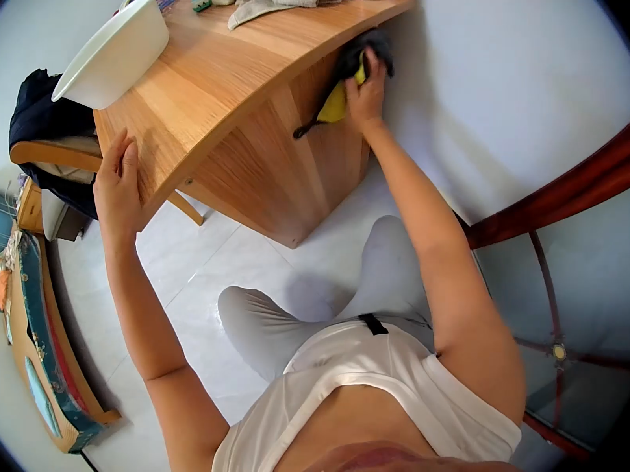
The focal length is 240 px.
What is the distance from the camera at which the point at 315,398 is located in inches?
10.05

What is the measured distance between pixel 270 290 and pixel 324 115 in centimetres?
74.2

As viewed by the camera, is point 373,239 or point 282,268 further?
point 282,268

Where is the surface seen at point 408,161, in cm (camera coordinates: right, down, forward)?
(15.0, -11.7, 35.3)

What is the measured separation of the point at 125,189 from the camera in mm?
205

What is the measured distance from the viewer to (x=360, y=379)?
0.880ft

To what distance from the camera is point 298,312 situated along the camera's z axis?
35.29 inches

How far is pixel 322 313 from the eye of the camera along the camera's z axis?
887mm

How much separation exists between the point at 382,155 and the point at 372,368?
1.057 feet

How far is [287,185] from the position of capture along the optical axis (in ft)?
1.71

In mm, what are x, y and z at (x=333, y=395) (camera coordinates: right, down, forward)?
(28, 213, 271)

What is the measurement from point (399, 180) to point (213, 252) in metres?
0.90

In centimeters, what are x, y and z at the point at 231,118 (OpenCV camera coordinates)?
(-9.7, -13.7, 24.8)

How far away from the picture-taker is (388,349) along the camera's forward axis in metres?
0.30

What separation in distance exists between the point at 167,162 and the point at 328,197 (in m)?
0.60

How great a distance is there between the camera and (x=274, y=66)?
0.790 feet

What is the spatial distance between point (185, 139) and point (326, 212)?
708 mm

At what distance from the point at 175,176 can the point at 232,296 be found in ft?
1.54

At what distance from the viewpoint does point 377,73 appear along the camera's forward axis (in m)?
0.32
